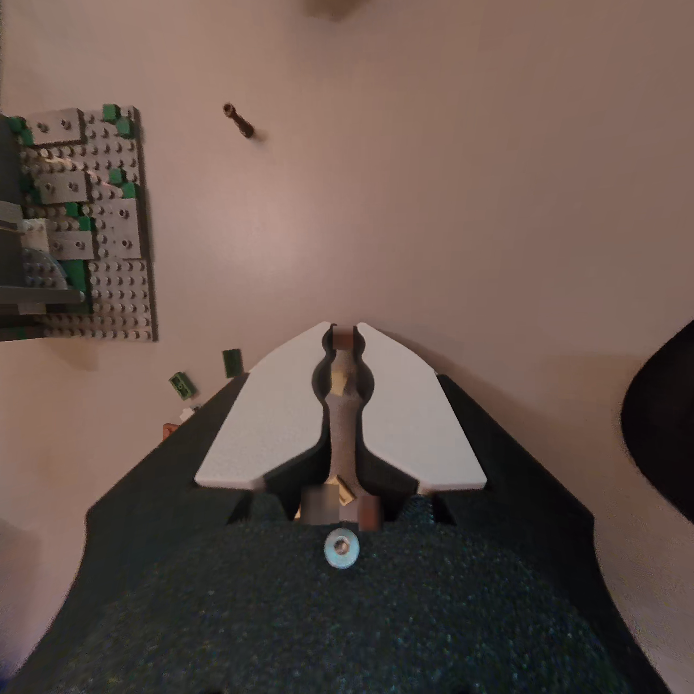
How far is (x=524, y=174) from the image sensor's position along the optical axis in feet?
0.43

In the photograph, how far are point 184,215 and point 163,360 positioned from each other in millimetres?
86

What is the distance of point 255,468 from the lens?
0.07 m

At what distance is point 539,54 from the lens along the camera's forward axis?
0.12 meters

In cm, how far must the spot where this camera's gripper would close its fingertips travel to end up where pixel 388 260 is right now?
4.1

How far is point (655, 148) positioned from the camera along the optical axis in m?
0.12

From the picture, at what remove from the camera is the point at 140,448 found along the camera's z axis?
192 mm

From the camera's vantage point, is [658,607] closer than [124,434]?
Yes

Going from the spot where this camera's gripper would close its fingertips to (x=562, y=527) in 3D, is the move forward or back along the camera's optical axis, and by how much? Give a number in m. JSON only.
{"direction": "back", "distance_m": 0.087}

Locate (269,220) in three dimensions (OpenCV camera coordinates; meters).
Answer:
(-0.041, -0.067, 0.155)

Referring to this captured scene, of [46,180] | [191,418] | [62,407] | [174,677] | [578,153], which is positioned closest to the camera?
[174,677]

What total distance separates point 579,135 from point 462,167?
4.8 centimetres

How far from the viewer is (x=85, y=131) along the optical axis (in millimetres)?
163

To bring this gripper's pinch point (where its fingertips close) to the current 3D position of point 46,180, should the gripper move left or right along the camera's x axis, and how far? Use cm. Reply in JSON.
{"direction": "left", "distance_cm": 17.4}

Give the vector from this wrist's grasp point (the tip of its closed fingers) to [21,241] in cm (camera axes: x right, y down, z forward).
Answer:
(-19.5, -5.5, 3.2)

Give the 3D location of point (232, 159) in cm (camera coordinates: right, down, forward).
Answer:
(-6.0, -9.9, 15.4)

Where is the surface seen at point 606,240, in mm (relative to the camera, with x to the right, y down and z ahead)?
(113, -47, 127)

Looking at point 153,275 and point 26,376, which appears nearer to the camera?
point 153,275

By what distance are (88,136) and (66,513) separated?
251mm

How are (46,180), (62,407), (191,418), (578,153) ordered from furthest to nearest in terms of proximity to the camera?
(62,407) → (46,180) → (578,153) → (191,418)

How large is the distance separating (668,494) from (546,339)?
0.08 m

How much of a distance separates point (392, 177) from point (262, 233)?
72mm

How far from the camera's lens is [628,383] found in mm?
133

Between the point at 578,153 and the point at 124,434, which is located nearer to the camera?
the point at 578,153

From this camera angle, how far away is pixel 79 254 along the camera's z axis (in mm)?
172

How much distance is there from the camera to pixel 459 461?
6.8cm

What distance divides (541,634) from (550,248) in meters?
0.14
